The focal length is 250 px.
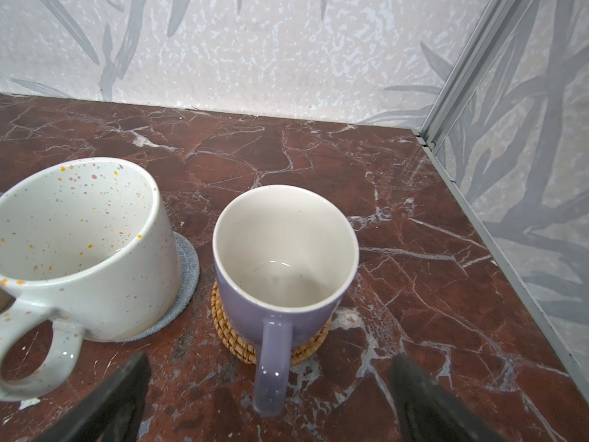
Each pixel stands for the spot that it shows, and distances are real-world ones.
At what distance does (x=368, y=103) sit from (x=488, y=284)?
0.336 m

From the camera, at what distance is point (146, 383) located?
8.6 cm

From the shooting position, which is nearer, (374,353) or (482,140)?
(374,353)

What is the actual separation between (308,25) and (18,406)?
0.508 metres

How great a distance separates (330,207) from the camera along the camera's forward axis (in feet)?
0.567

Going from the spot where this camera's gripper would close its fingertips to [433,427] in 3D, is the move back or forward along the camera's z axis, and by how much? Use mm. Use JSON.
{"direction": "back", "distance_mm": 18}

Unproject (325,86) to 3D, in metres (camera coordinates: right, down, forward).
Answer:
(0.052, -0.222, 0.450)

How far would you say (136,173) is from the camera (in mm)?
154

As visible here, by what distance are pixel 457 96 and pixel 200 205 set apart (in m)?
0.447

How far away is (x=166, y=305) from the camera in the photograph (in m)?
0.174

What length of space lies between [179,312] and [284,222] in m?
0.111

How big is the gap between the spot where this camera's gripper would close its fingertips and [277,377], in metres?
0.029

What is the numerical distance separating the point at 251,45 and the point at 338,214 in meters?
0.360

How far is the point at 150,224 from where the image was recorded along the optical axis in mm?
128

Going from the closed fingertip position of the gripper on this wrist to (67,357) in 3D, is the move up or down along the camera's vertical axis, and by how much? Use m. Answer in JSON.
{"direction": "down", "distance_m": 0.021}

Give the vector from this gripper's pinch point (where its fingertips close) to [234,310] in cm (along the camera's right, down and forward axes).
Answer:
(-2.2, -0.3, 4.6)

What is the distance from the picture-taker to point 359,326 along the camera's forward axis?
0.221 meters

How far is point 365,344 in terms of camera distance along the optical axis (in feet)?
0.698

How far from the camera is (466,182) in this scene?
1.464 ft

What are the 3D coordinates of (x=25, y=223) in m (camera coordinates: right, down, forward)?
(-0.162, 0.001, 0.132)

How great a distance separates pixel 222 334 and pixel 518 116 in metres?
0.450

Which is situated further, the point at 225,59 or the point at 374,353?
the point at 225,59

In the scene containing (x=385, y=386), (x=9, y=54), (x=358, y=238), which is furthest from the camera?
(x=9, y=54)

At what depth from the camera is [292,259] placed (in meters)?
0.221

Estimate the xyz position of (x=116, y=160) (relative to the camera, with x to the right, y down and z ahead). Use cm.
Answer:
(-12.0, -3.8, 15.5)

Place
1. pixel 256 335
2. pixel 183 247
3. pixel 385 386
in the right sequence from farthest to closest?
1. pixel 183 247
2. pixel 385 386
3. pixel 256 335

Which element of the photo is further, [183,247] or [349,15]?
[349,15]
